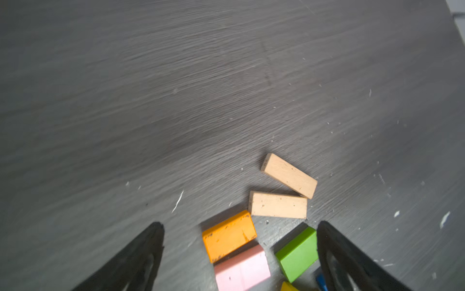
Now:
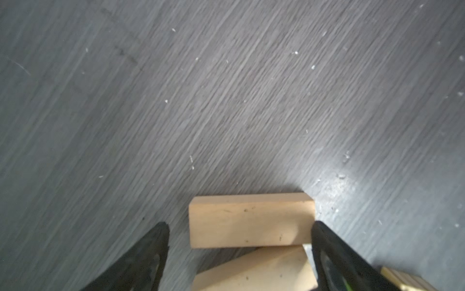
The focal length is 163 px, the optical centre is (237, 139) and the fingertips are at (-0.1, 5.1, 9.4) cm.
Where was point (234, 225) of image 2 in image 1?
[285, 172]
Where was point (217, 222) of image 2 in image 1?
[279, 166]
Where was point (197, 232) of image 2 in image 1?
[270, 166]
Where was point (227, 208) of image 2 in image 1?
[286, 163]
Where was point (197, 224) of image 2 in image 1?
[271, 162]
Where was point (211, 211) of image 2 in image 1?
[279, 160]
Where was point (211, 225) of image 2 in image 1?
[277, 166]
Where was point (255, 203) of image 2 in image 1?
[296, 168]
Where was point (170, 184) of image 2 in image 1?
[259, 141]
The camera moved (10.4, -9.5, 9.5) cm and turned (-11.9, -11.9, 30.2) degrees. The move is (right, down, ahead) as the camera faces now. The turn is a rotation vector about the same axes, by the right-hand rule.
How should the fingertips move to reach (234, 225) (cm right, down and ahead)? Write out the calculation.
In image 1: (285, 172)
Lens distortion: small
Corrected for the turn = (285, 172) rotated by (11.9, 11.9, -30.2) degrees = (325, 100)
Parallax in y = 100 - 225 = -125 px
Pixels from centre = 100 - 139 = -39 px
Depth = (focal length * move down - pixels from centre * move ahead) / parallax = (163 * (-9.5) - (-39) * 9.5) / (-125) = (-1548.5 - (-370.5)) / (-125) = -1178 / (-125) = 9.4 cm
Right of the camera: about -0.2 cm
Down from the camera: about 4.7 cm
Offset = (right, down, depth) - fingertips = (-0.2, 4.7, 9.4) - (-0.1, 5.1, 9.4) = (-0.1, -0.4, 0.0) cm
Would the fingertips close on that exact spot? yes
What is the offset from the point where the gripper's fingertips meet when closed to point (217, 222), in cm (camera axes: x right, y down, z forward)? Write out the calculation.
In image 1: (279, 166)
Lens distortion: small
Corrected for the turn = (279, 166) rotated by (11.9, 11.9, -30.2) degrees = (316, 98)
Parallax in y = 98 - 222 = -124 px
Pixels from centre = 98 - 139 = -41 px
Depth = (focal length * move down - pixels from centre * move ahead) / parallax = (163 * (-9.5) - (-41) * 9.5) / (-124) = (-1548.5 - (-389.5)) / (-124) = -1159 / (-124) = 9.3 cm
Right of the camera: about -1.2 cm
Down from the camera: about 4.5 cm
Offset = (right, down, depth) - fingertips = (-1.2, 4.5, 9.3) - (-0.1, 5.1, 9.4) = (-1.1, -0.6, -0.1) cm
Would the fingertips close on that exact spot? yes
